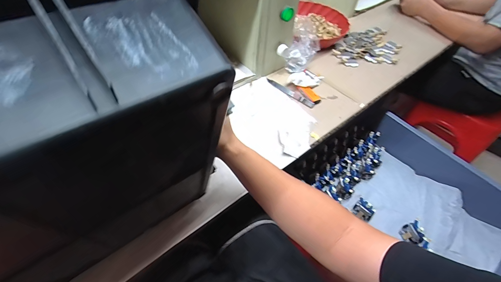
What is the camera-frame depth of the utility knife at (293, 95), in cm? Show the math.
Edge pixels: (267, 80), (314, 106)
True size across the line of sight ≈ 12.5 cm
Size in the image = √((314 − 267)² + (106 − 80)²) = 54 px
Focal length ≈ 240 px
Depth = focal length × true size ÷ size in the image = 240 × 12.5 ÷ 54 = 55.6 cm
